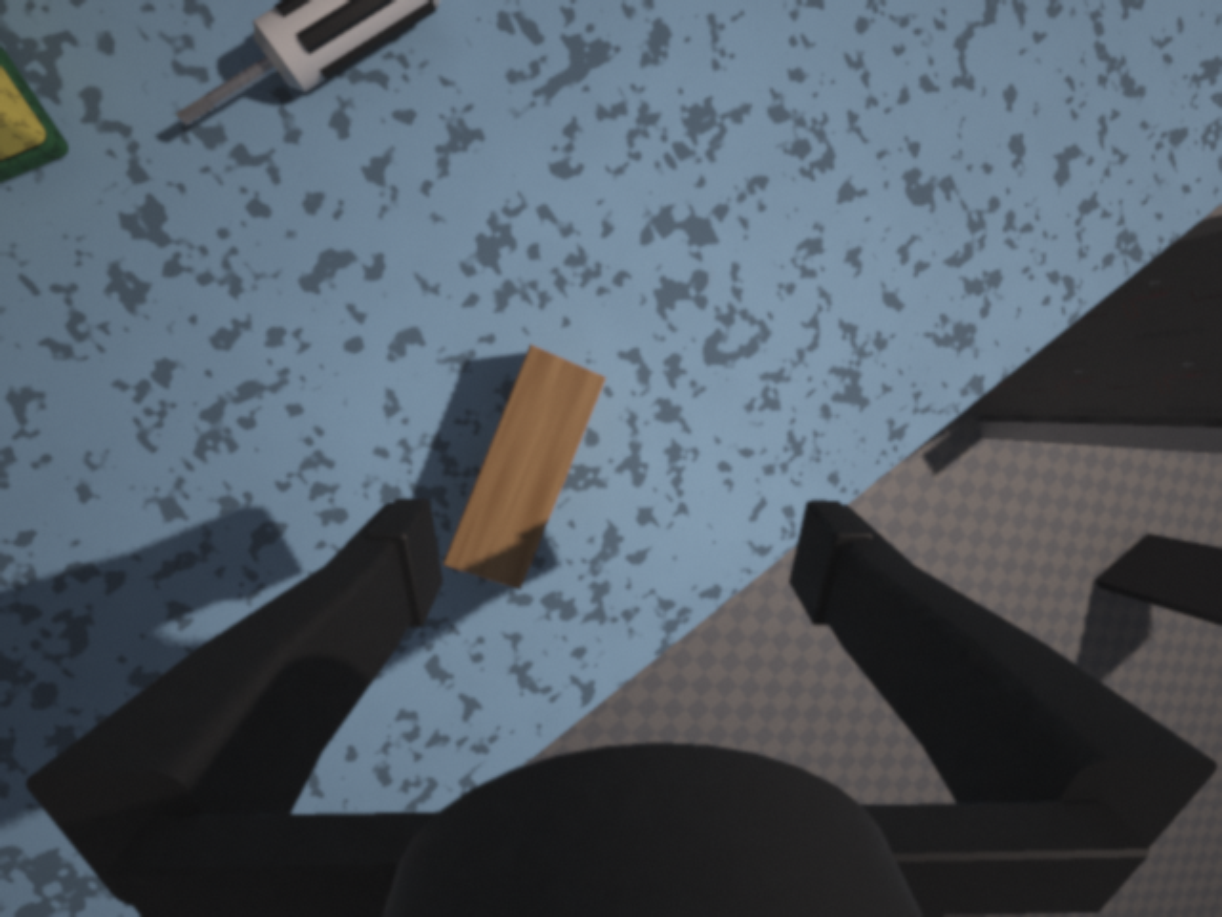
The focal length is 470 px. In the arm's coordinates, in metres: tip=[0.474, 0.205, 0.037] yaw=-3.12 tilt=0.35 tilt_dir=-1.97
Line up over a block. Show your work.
Block: pixel (524, 469)
Where the gripper would land: (589, 500)
Offset right in the picture ≈ -0.025 m
Offset up in the picture ≈ 0.015 m
Picture right, in the arm's axes = (cos(yaw), sin(yaw)) = (cos(-3.12), sin(-3.12)) = (-1.000, -0.022)
Picture up, in the arm's axes = (-sin(yaw), cos(yaw)) = (0.022, -1.000)
Move = offset right × picture right + offset up × picture up = -0.025 × (-1.000, -0.022) + 0.015 × (0.022, -1.000) = (0.025, -0.014) m
Target = tip + move = (0.474, 0.205) + (0.025, -0.014) = (0.499, 0.191) m
Length of the move = √(0.025² + (-0.014)²) = 0.029 m
Lined up already (within 0.02 m)? 0.029 ≥ 0.02, so no
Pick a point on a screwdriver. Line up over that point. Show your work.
Screwdriver: pixel (316, 42)
Where the gripper would land: (589, 500)
Offset right in the picture ≈ -0.082 m
Offset up in the picture ≈ 0.138 m
Picture right, in the arm's axes = (cos(yaw), sin(yaw)) = (cos(-3.12), sin(-3.12)) = (-1.000, -0.022)
Picture up, in the arm's axes = (-sin(yaw), cos(yaw)) = (0.022, -1.000)
Move = offset right × picture right + offset up × picture up = -0.082 × (-1.000, -0.022) + 0.138 × (0.022, -1.000) = (0.085, -0.136) m
Target = tip + move = (0.474, 0.205) + (0.085, -0.136) = (0.559, 0.069) m
Length of the move = √(0.085² + (-0.136)²) = 0.160 m
Lined up already (within 0.02 m)? 0.160 ≥ 0.02, so no
